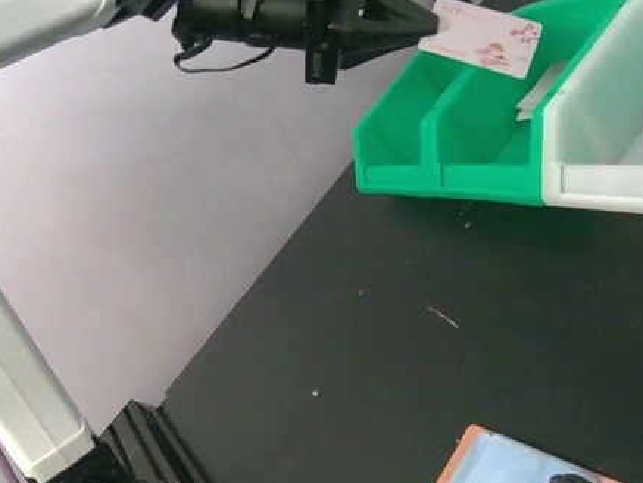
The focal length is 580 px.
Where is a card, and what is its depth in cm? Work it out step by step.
Position in the image: (493, 40)
Edges: (440, 25), (535, 52)
Size in the image = √((535 - 440)² + (52 - 25)²) = 99 px
Physical size ≈ 7.5 cm
Depth = focal length × physical size / size in the image = 580 × 7.5 / 99 = 43.9 cm
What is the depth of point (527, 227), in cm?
45.1
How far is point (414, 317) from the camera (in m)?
0.479
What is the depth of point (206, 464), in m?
0.565
